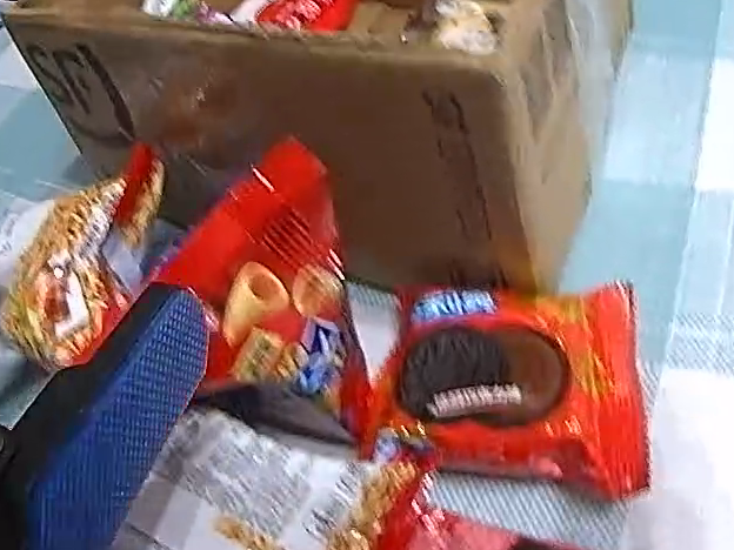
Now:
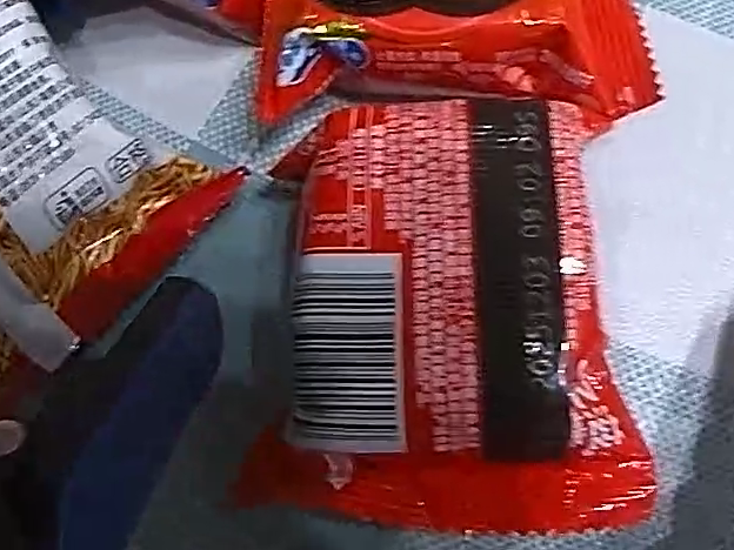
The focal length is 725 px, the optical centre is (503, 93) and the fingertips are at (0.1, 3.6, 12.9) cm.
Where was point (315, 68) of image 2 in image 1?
[402, 456]
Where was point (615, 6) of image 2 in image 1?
[623, 409]
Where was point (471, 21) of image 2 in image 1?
[513, 433]
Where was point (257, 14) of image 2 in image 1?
[362, 421]
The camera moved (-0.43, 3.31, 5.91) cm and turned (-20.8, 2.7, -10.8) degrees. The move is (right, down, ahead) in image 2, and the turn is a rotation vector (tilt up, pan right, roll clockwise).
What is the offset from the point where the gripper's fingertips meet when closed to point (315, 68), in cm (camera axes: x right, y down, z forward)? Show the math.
Match in image 1: (402, 456)
Lens distortion: too large to triangulate
Estimated depth ≈ 13.6 cm
Right of the camera = (x - centre x) · depth / focal length = (315 - 503) · 13.6 / 725 = -3.5 cm
Down from the camera = (y - centre y) · depth / focal length = (68 - 93) · 13.6 / 725 = -0.5 cm
From the fingertips = (right, down, depth) - fingertips = (-3.5, -0.5, 13.6) - (0.1, 3.6, 12.9) = (-3.6, -4.1, 0.7) cm
Would the fingertips close on that exact spot? no
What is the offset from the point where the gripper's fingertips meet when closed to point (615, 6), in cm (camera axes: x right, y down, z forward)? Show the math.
Match in image 1: (623, 409)
Lens distortion: too large to triangulate
Estimated depth ≈ 15.3 cm
Right of the camera = (x - centre x) · depth / focal length = (615 - 503) · 15.3 / 725 = 2.4 cm
Down from the camera = (y - centre y) · depth / focal length = (6 - 93) · 15.3 / 725 = -1.8 cm
From the fingertips = (right, down, depth) - fingertips = (2.4, -1.8, 15.3) - (0.1, 3.6, 12.9) = (2.3, -5.4, 2.4) cm
Would the fingertips close on that exact spot? no
